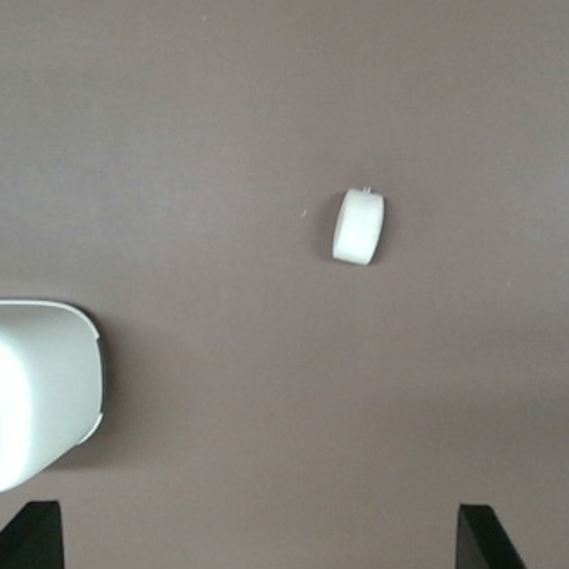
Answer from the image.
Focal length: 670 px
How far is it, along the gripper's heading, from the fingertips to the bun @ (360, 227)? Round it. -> Approx. 16 inches
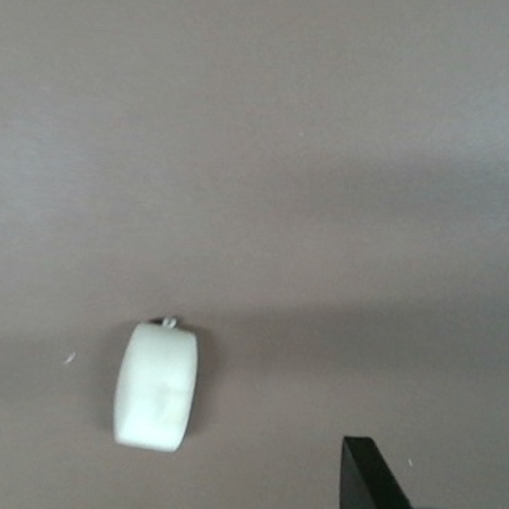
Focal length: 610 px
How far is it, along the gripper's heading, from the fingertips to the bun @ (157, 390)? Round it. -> Approx. 5 inches
